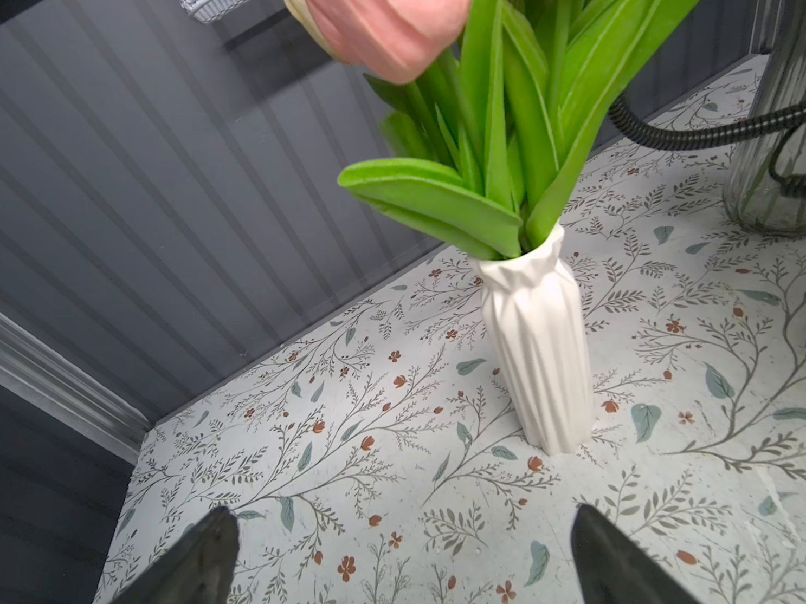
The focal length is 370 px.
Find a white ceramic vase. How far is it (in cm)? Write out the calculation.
Position in the image: (532, 297)
Edges: (499, 355), (583, 333)
Size in the image = √((583 − 499)² + (355 − 333)²) = 87 px
Physical size ≈ 5.1 cm
Depth = focal length × physical size ÷ size in the image = 370 × 5.1 ÷ 87 = 21.7 cm
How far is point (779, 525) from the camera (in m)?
0.213
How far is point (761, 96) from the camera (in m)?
0.293
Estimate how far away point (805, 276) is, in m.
0.305
